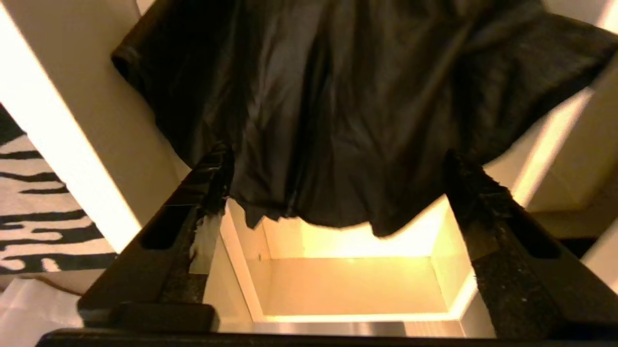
- If I'm looking through this camera, how far away is the point at (16, 152)?
Options: 56.3 cm | 146.6 cm | 236.5 cm | 90.8 cm
- 56.3 cm
- Let me know the depth of the point at (22, 194).
Options: 103.1 cm | 62.2 cm | 170.7 cm | 282.8 cm
- 62.2 cm
- Camera-to-point at (72, 296) range?
Options: 185.2 cm | 88.3 cm
- 88.3 cm
- When you look at this picture and think about how far things are from the camera, which would you say is nearer, the point at (16, 159) or the point at (36, 303)?
Options: the point at (36, 303) | the point at (16, 159)
- the point at (16, 159)
